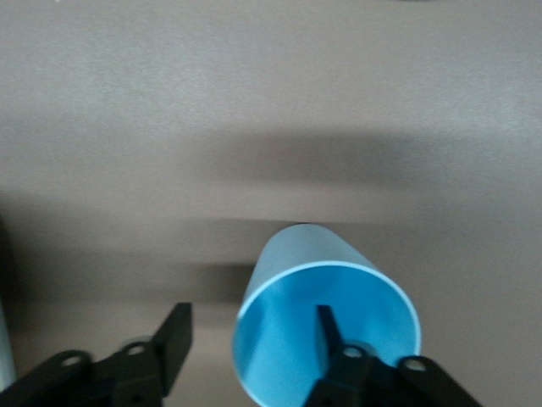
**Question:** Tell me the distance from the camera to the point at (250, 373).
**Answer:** 14.2 centimetres.

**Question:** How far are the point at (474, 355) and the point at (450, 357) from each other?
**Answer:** 1.7 centimetres.

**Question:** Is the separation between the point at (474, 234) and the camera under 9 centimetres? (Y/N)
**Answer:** N.

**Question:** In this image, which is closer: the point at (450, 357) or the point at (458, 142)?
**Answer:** The point at (458, 142).

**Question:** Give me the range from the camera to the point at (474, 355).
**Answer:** 23.2 centimetres.

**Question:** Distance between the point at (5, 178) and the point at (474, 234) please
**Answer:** 29.1 centimetres.

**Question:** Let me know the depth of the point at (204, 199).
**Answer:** 20.0 centimetres.

